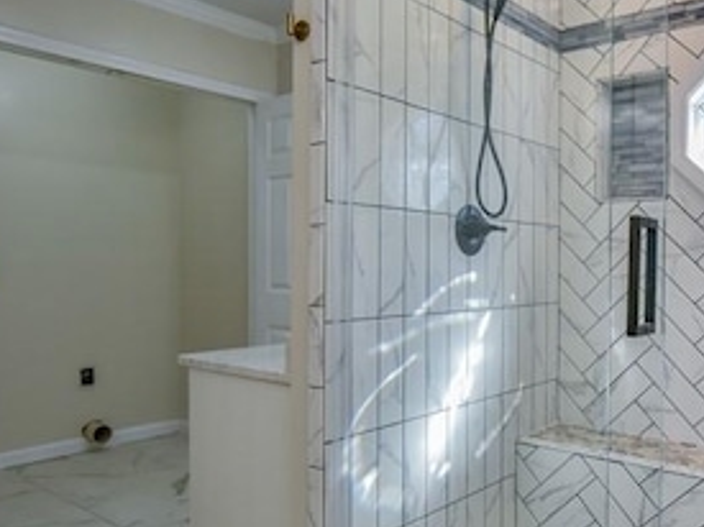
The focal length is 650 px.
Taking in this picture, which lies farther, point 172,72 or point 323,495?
point 172,72

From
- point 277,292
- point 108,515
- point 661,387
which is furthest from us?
point 277,292

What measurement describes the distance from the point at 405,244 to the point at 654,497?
3.75 feet

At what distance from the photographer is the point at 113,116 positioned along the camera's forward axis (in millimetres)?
4521

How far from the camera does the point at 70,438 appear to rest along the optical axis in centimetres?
423

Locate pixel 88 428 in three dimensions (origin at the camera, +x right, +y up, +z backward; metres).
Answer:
(-1.53, -1.01, -4.22)

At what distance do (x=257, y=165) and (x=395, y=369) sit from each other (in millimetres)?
2394

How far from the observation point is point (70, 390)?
4.26 m

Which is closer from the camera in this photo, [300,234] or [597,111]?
[300,234]

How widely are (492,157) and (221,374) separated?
3.72 feet

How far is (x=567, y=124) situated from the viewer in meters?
2.29

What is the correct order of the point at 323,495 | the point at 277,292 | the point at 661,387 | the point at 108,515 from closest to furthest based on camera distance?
the point at 323,495 < the point at 661,387 < the point at 108,515 < the point at 277,292

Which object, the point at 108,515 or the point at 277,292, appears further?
the point at 277,292

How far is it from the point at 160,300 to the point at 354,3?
3.33m

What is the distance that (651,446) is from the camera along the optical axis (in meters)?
2.08

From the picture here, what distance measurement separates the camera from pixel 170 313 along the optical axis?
15.6 ft

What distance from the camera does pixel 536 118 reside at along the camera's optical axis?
7.50 feet

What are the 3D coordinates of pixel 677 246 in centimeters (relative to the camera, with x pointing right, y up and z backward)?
(121, 6, -222)

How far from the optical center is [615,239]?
6.81 ft

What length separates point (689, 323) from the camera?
218 centimetres

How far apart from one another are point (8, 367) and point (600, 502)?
339 centimetres

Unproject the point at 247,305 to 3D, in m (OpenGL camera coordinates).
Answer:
(-0.63, -0.28, -4.39)

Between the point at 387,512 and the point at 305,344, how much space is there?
578 mm
